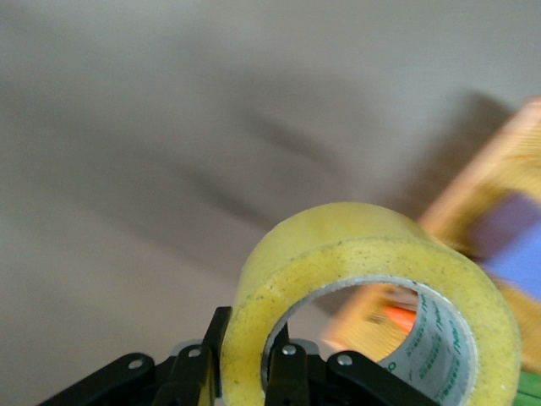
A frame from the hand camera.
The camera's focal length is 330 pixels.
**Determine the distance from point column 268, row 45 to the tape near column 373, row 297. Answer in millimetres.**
265 millimetres

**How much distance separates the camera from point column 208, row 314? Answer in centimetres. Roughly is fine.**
43 centimetres

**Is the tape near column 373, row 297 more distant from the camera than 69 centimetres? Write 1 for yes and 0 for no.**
0

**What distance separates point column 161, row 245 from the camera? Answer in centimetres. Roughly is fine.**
42 centimetres

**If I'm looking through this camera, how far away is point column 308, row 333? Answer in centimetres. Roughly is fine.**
40 centimetres

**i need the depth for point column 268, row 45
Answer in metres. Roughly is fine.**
0.32 metres

